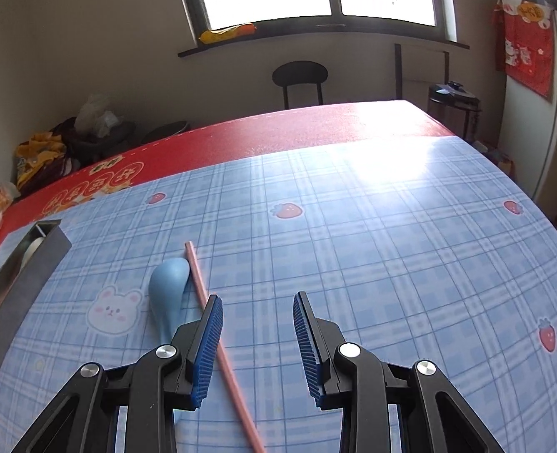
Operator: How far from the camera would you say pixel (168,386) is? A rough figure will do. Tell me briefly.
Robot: Pixel (168,386) sits about 60 mm away.
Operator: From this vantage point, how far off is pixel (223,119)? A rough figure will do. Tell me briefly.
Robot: I'd say 1148 mm.
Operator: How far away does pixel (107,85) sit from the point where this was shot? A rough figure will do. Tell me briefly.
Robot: Roughly 924 mm from the viewpoint.
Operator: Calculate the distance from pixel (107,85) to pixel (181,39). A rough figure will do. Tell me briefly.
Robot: Just about 435 mm.
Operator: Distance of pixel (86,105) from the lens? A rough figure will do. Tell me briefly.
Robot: Depth: 805 mm.
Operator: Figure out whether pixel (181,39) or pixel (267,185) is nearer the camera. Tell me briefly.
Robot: Pixel (267,185) is closest.
